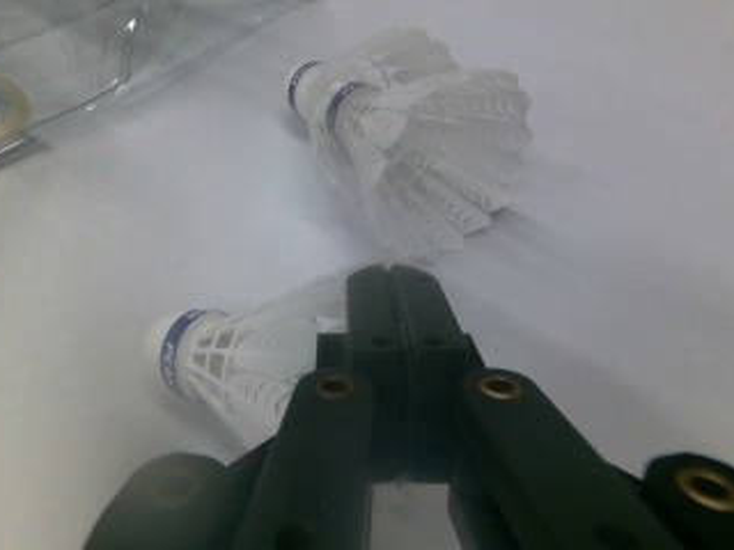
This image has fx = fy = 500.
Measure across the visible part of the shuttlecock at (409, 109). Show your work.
Physical span ~ 7.9 cm
Endpoints: (361, 48), (490, 212)
Span in the image = sqrt((490 - 361)**2 + (212 - 48)**2) = 209 px
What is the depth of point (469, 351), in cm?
8.2
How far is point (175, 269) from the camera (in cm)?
18.3
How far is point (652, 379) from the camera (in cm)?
14.2
